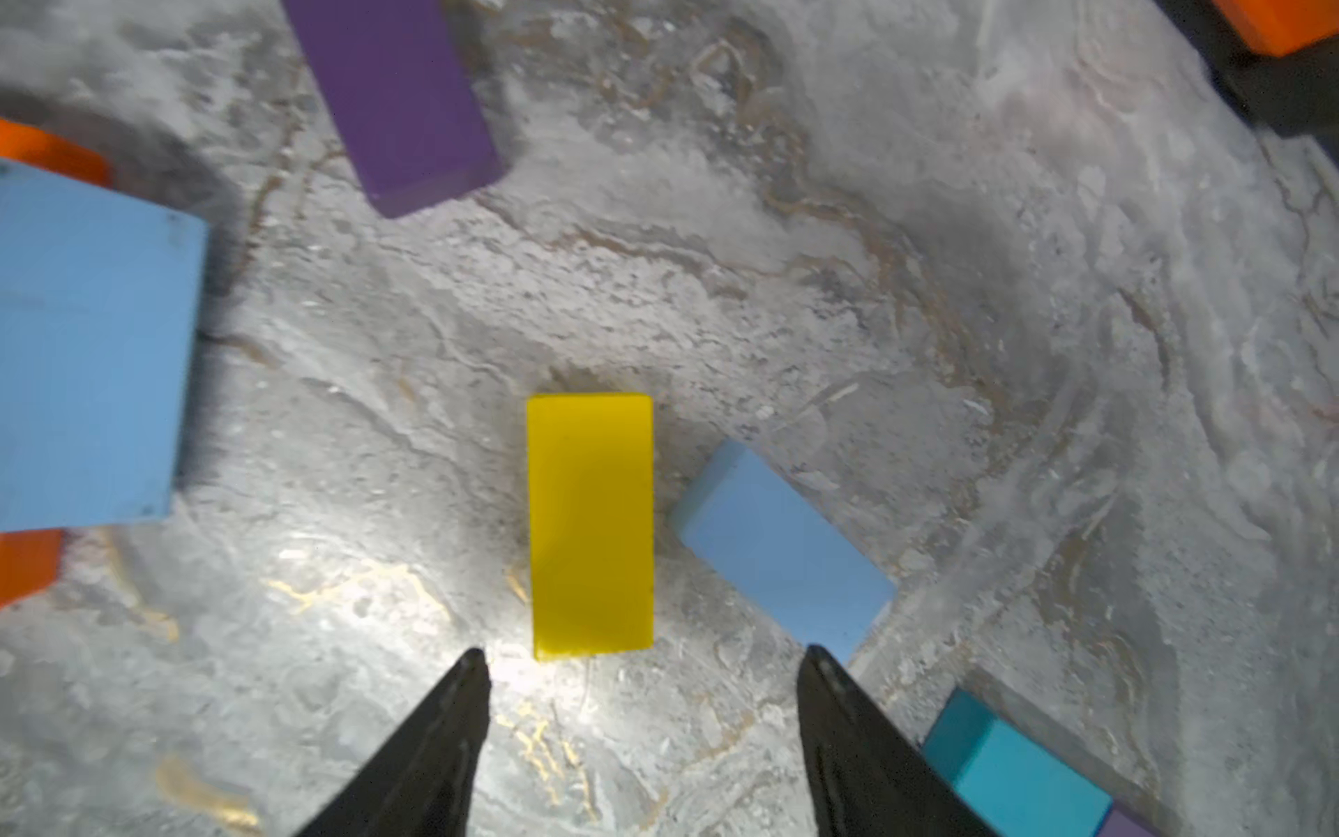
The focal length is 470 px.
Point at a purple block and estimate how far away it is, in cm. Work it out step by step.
Location: (392, 79)
Edges: (331, 113), (459, 64)
Span in pixels = √((459 − 331)² + (113 − 64)²) = 137 px
Real span ≈ 2.8 cm
Depth = focal length × real span / span in pixels = 470 × 2.8 / 137 = 9.6 cm
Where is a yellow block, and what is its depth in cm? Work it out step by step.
Location: (593, 562)
Edges: (589, 394), (595, 653)
Span in pixels = √((595 − 589)² + (653 − 394)²) = 259 px
Real span ≈ 5.8 cm
Depth = focal length × real span / span in pixels = 470 × 5.8 / 259 = 10.5 cm
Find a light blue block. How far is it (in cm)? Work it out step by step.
Location: (100, 254)
Edges: (103, 189), (103, 523)
Span in pixels = 523 − 189 = 334 px
Real span ≈ 6.0 cm
Depth = focal length × real span / span in pixels = 470 × 6.0 / 334 = 8.4 cm
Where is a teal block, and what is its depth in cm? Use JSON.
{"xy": [1020, 789], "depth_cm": 14.5}
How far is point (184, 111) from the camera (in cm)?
10.2
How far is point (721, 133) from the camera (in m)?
0.129
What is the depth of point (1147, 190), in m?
0.164
